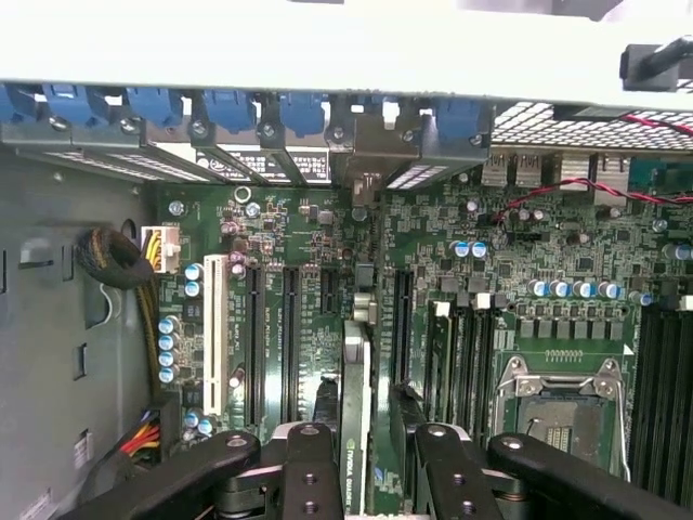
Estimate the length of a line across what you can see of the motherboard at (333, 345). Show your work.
Actual span ≈ 27.2 cm
Edges: (160, 354), (639, 330)
Span in pixels = √((639 − 160)² + (354 − 330)²) = 480 px
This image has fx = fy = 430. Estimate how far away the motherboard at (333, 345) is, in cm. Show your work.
Distance from the camera = focal length × actual span / span in pixels = 430 × 27.2 / 480 = 24.4 cm
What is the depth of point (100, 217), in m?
0.189
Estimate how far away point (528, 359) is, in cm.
24.4
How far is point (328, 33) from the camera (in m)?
0.083
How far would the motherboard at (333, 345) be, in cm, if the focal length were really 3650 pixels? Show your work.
Distance from the camera = focal length × actual span / span in pixels = 3650 × 27.2 / 480 = 206.8 cm
